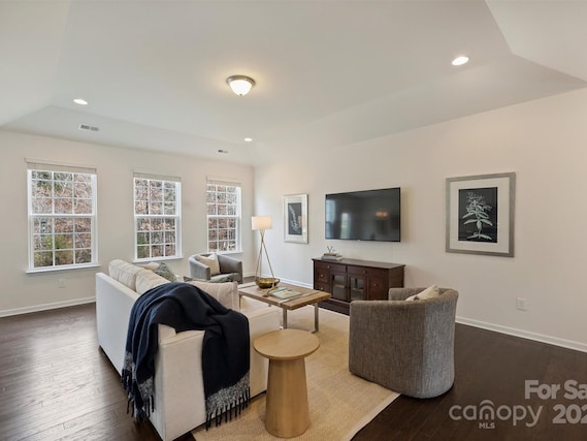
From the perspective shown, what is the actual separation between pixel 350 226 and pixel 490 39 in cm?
311

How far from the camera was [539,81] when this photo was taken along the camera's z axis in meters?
2.91

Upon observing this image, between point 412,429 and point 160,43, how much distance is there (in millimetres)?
3472

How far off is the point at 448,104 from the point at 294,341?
3332mm

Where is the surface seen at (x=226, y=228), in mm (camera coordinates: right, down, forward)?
(-1549, 194, 6827)

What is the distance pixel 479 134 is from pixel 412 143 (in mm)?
872

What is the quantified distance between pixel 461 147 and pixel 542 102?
0.89 m

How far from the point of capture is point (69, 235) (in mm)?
4910

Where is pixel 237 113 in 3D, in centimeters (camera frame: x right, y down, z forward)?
(-78, -151, 414)

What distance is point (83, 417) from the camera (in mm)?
2109

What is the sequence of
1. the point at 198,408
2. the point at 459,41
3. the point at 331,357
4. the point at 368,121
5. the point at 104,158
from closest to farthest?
the point at 198,408 < the point at 459,41 < the point at 331,357 < the point at 368,121 < the point at 104,158

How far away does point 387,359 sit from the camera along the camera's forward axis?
2333 millimetres

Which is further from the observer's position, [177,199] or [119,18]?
[177,199]

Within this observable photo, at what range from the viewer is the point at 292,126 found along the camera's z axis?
4710 millimetres

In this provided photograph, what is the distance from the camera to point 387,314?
232cm

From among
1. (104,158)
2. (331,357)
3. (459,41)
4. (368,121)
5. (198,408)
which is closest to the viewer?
(198,408)

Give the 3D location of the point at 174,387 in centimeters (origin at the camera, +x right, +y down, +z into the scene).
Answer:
(-72, 103, 181)

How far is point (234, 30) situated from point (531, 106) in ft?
10.8

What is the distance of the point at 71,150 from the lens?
4.86m

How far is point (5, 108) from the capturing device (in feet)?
12.2

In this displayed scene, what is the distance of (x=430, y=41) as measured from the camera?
7.87ft

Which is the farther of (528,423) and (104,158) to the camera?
(104,158)
